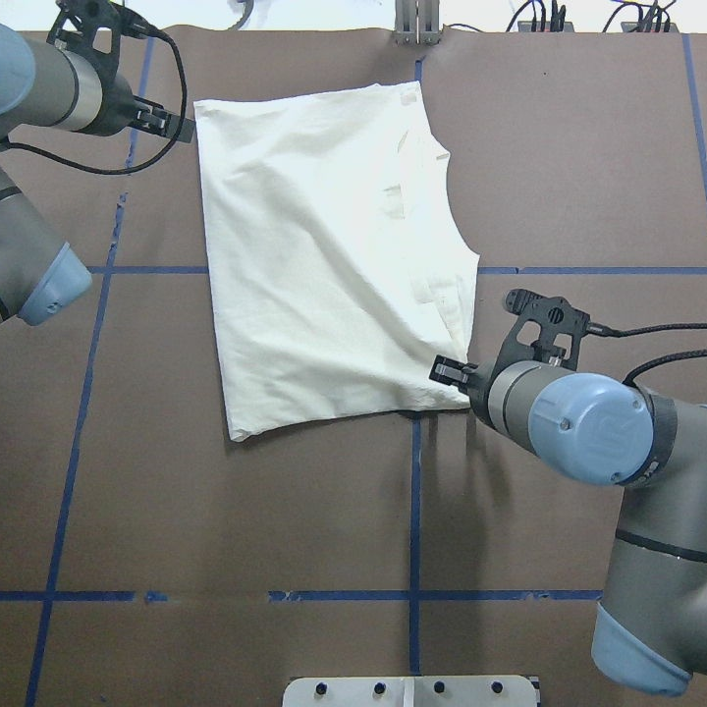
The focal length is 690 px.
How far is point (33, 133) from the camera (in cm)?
97.5
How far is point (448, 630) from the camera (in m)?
0.744
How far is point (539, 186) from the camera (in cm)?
94.3
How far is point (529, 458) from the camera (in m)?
0.815
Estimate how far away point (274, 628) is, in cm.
74.1
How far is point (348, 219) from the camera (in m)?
0.911
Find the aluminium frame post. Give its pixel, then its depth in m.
(415, 22), 0.990 m
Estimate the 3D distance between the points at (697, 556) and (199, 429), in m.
0.571
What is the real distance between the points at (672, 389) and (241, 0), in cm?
97.8
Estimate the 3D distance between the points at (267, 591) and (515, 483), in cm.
30.2
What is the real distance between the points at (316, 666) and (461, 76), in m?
0.814
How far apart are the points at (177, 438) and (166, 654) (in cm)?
23.7
